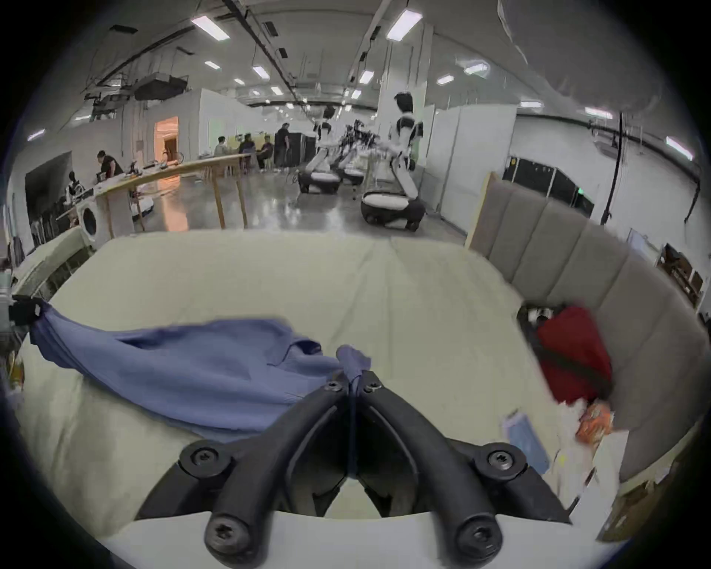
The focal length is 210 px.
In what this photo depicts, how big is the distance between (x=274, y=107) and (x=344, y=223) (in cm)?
649.8

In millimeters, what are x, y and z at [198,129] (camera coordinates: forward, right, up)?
(3864, -4605, 4540)

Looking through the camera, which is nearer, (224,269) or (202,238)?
(224,269)

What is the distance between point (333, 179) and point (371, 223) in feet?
4.933

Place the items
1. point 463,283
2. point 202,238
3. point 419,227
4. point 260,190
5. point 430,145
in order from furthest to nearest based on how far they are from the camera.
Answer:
point 260,190 > point 430,145 > point 419,227 > point 202,238 > point 463,283

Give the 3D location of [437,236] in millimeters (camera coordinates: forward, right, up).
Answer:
(2276, 947, 561)

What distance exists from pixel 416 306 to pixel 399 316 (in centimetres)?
6.5

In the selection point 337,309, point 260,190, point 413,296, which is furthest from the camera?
point 260,190

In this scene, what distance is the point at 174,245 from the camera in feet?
2.056

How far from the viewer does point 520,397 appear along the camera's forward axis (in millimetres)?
285

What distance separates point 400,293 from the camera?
52.6cm

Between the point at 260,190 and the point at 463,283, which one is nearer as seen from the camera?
the point at 463,283

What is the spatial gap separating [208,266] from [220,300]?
0.636 ft

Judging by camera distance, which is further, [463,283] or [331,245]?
[331,245]

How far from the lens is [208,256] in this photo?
58.2 centimetres

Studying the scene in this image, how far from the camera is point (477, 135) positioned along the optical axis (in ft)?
6.155

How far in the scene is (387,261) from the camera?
2.191ft

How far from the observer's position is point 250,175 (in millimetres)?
5194

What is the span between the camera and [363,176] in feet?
13.661

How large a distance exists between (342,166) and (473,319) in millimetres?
4616

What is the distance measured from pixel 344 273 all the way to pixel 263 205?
2.776 meters

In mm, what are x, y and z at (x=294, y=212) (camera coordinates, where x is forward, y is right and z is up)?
(2514, -781, 927)

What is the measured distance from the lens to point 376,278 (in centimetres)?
57.3
